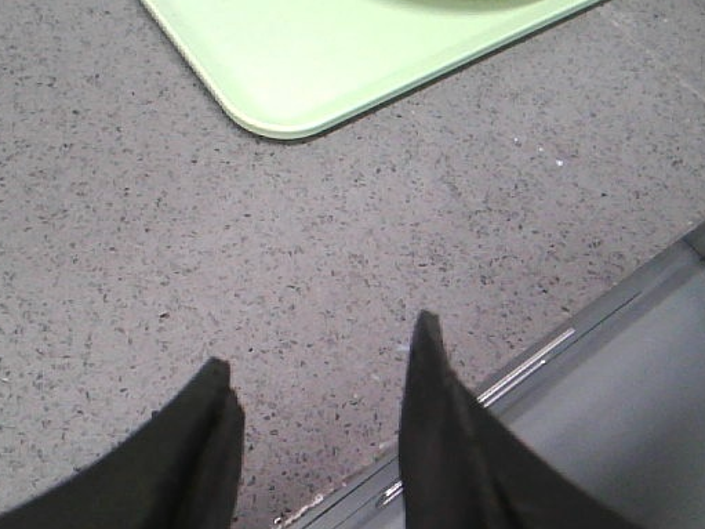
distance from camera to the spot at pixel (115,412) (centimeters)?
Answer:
The depth is 26.3 cm.
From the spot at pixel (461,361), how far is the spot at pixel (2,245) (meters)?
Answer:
0.205 m
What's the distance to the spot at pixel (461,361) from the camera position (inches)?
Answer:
It's 11.5 in away.
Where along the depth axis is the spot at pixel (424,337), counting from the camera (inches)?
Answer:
Approximately 5.0 in.
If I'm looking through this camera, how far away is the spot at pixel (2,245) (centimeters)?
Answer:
About 29.2 cm.
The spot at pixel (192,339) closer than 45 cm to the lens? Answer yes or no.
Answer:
yes
